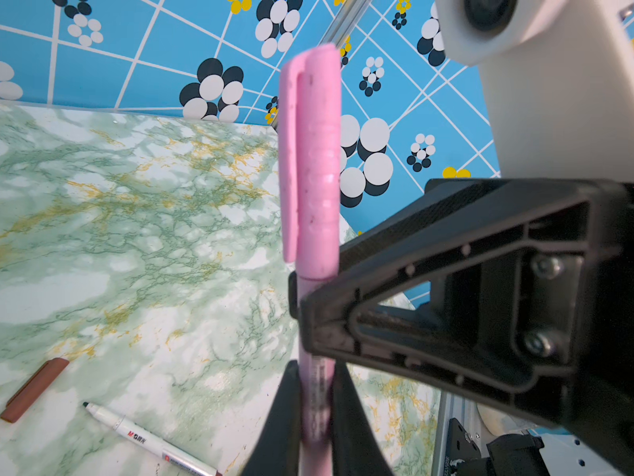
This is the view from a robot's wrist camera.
The camera sees the cap near (311, 165) at a depth of 6.6cm.
Of the two, the barrel near (314, 396) and pixel (180, 383), the farther is pixel (180, 383).
The vector from the barrel near (314, 396) to the cap near (311, 165) has a length of 6.3cm.
The estimated depth of pixel (452, 141) from the camera is 58.6cm.
The distance between the lens and pixel (438, 169) is 61.4cm.
Pixel (454, 204) sits 8.1cm from the camera.
